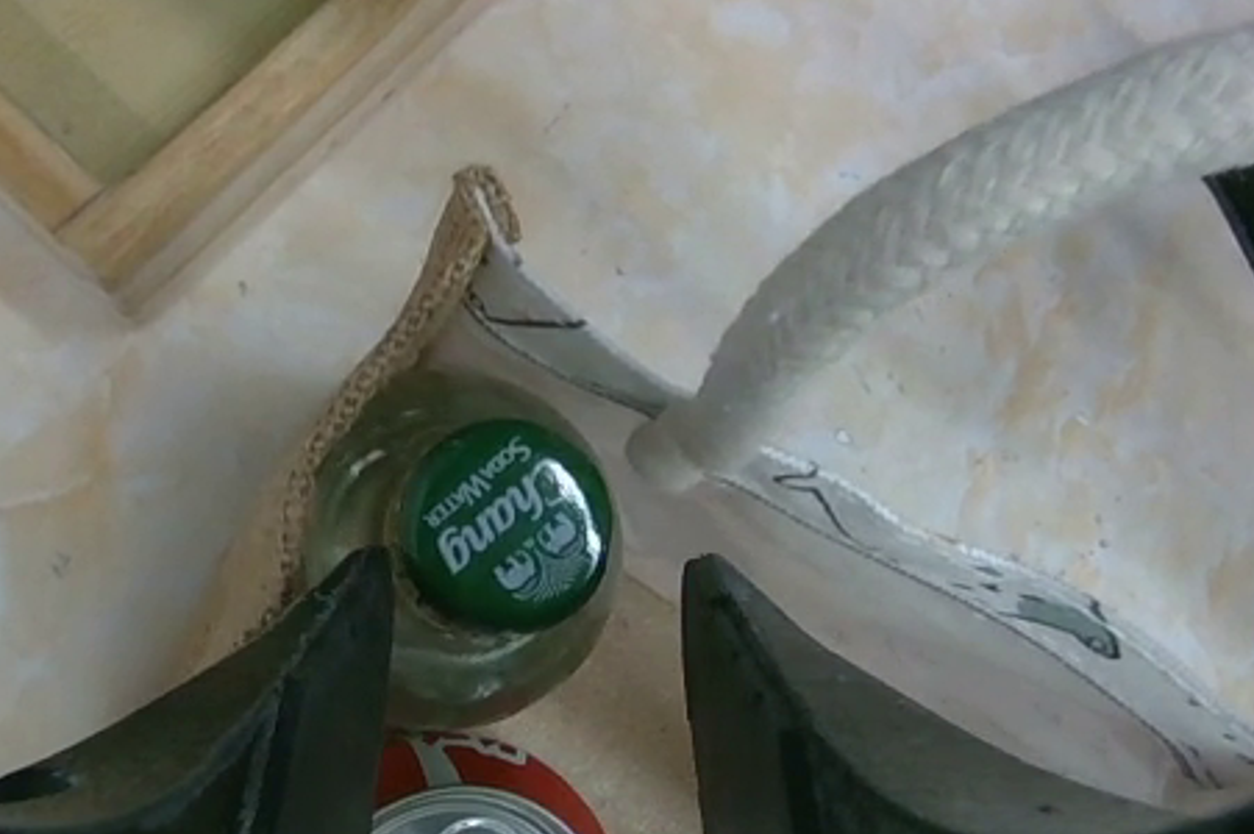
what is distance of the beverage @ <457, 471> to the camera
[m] Estimated at 0.13 meters.
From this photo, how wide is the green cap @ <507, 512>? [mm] roughly 26 millimeters
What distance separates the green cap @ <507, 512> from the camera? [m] Around 0.13 meters.
